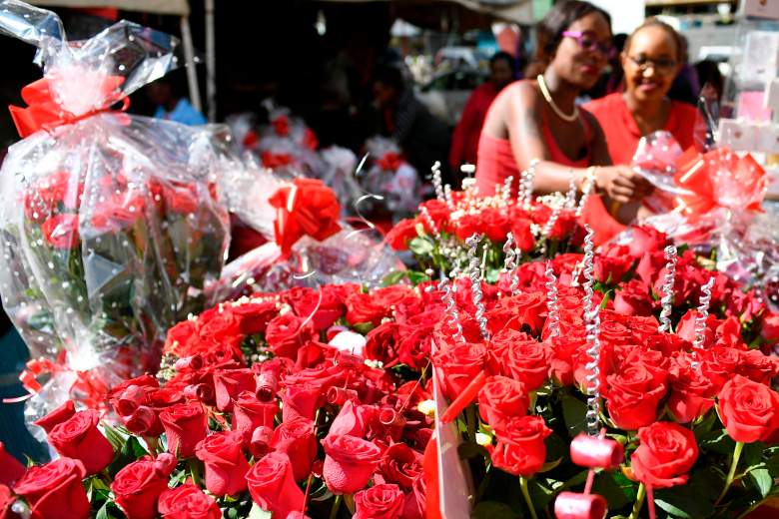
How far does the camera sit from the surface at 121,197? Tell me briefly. 225 cm.
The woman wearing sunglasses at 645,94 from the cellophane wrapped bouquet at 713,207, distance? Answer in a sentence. I get 65 cm.
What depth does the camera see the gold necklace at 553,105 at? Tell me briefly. Estimated at 290 cm.
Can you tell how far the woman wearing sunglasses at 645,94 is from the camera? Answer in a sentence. It's about 303 cm away.
